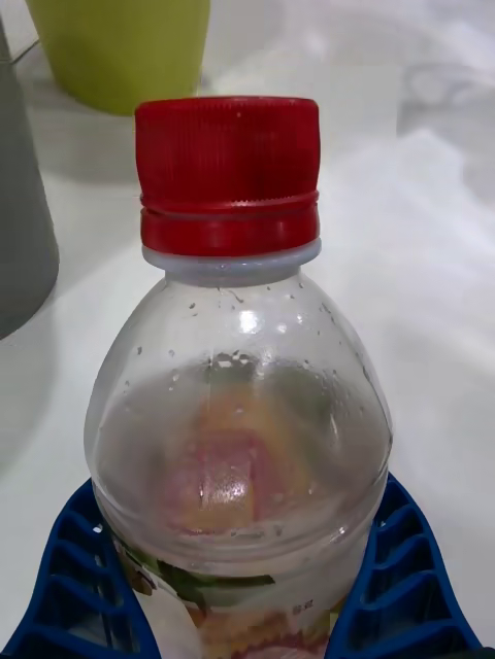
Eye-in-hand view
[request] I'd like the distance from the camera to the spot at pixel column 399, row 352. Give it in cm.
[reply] 35.1
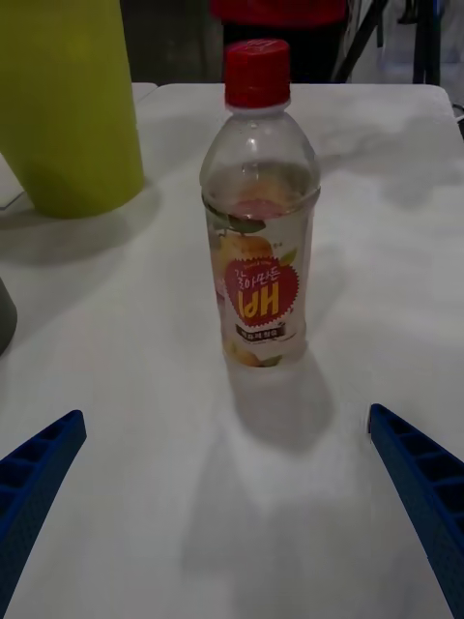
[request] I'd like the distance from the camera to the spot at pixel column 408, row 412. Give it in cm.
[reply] 26.4
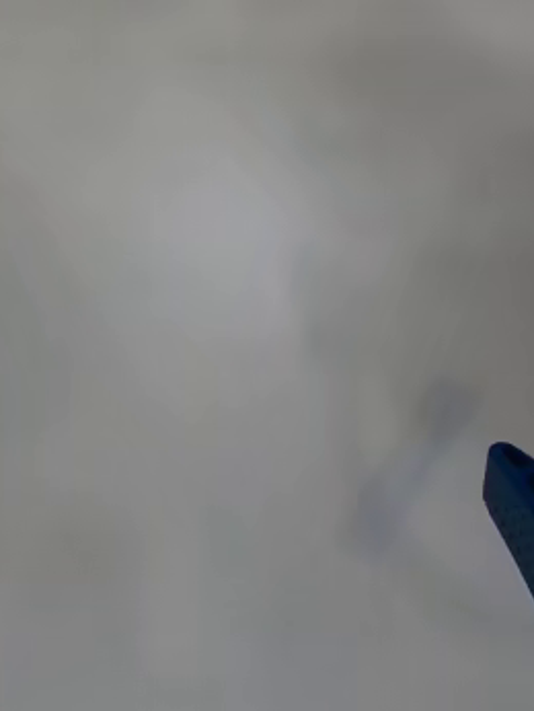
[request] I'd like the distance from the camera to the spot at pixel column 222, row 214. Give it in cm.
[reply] 37.7
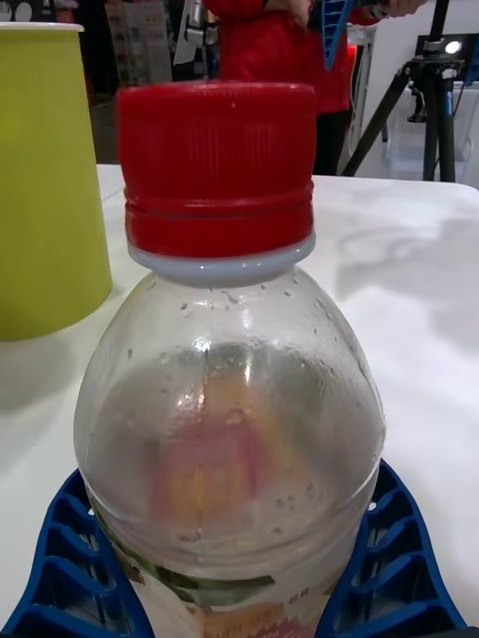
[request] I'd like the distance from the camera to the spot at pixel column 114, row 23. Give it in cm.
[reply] 410.2
